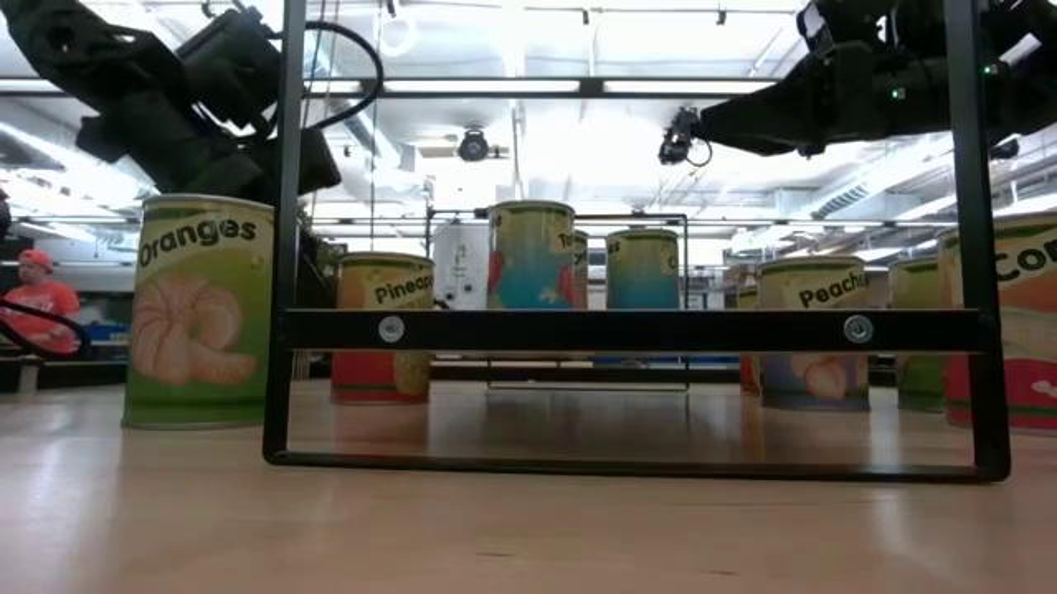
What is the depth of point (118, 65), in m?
0.378
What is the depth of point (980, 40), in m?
0.391
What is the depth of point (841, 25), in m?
0.384
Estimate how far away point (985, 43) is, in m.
0.387
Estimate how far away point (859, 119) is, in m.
0.335
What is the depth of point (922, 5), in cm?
39.5
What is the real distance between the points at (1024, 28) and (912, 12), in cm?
6.9
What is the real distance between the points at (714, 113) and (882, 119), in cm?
12.2
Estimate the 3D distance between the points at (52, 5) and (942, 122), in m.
0.636
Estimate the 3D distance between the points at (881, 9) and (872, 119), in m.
0.093
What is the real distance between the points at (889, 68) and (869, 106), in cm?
8.8
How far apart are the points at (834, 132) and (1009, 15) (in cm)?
17.9
